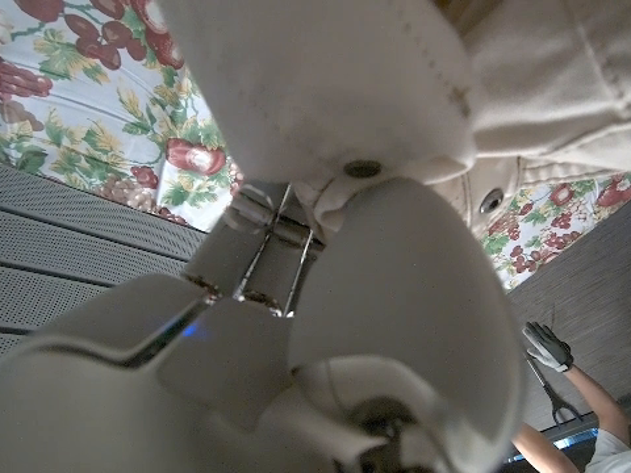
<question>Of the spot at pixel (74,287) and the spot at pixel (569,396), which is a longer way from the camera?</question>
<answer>spot at pixel (569,396)</answer>
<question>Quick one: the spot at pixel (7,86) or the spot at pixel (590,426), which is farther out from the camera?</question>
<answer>spot at pixel (590,426)</answer>
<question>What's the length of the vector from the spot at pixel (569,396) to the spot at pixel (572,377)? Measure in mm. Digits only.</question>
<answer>366</answer>
